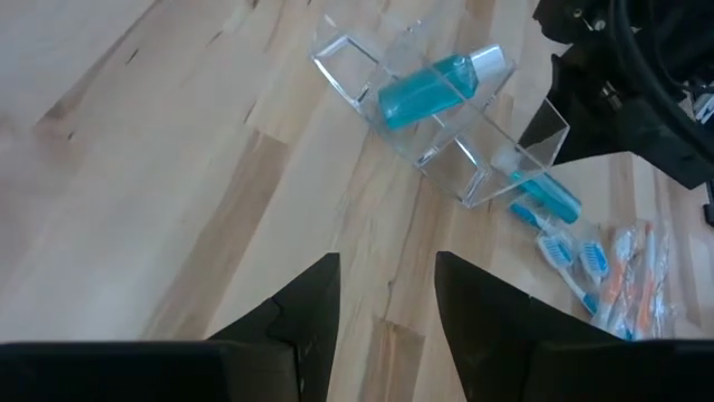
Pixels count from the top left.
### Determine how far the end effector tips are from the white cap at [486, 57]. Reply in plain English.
The Euclidean distance from the gripper fingertips to the white cap at [486, 57] is 182 mm.

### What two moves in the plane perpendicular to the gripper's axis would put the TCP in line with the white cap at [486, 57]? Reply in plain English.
The sideways and vertical offset from the gripper's axis to the white cap at [486, 57] is 72 mm right and 65 mm up.

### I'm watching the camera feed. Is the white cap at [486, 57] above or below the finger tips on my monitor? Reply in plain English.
In the photo, the white cap at [486, 57] is above the finger tips.

